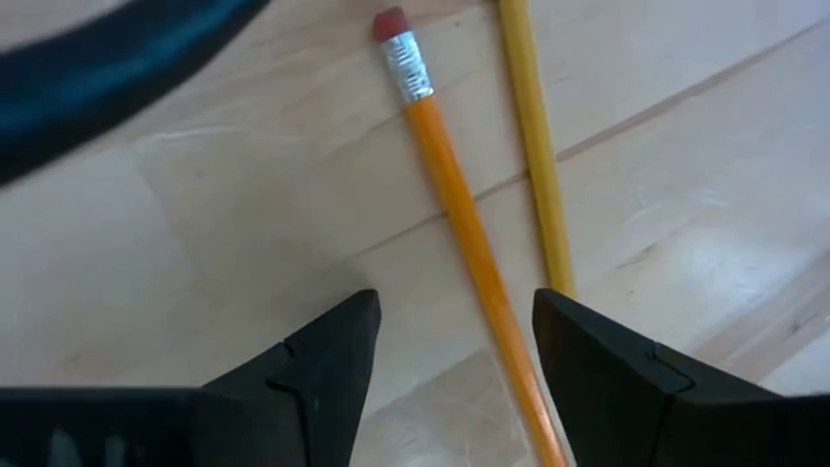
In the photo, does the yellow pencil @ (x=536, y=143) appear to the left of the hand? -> nope
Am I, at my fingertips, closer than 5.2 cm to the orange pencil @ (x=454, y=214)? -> yep
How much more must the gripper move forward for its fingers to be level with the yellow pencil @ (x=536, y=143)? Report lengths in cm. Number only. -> 1.2
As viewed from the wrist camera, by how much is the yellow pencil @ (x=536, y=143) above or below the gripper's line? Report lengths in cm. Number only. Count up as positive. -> 4.2
